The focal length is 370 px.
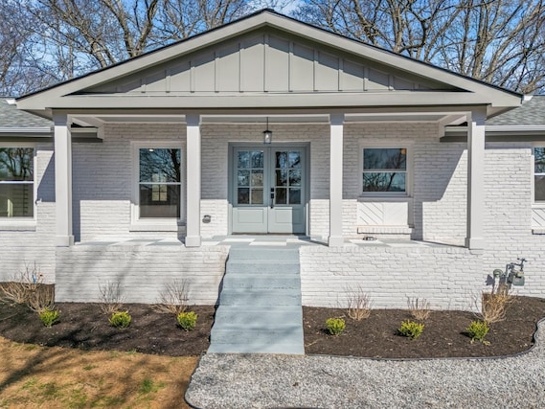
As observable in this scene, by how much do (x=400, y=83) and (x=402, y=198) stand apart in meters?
2.80

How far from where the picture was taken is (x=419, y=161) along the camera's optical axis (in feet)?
26.5

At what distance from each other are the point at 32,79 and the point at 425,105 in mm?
19446

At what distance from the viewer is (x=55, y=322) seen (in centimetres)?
546

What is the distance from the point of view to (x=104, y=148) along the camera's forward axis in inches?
322

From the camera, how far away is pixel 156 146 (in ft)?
27.4

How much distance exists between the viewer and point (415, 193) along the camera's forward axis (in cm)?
813

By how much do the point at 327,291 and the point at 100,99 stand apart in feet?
16.7

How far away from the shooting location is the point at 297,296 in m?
5.59

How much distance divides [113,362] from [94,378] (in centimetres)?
37

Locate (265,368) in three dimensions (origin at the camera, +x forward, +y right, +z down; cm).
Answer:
(429, -8, 190)

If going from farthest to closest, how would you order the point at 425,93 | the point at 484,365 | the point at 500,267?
the point at 500,267
the point at 425,93
the point at 484,365

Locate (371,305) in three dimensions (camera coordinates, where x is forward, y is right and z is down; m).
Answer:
(6.26, 1.67, 1.70)

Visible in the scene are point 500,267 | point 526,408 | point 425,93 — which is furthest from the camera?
point 500,267

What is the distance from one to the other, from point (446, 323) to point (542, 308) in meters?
2.42

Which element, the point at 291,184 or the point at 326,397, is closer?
the point at 326,397

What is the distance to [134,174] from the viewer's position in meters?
8.31

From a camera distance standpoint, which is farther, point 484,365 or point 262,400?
point 484,365

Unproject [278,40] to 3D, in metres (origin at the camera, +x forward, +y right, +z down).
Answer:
(6.34, 0.10, -2.81)

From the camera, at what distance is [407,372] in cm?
423

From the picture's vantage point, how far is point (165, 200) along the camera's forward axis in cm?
837

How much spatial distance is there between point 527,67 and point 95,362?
64.5ft
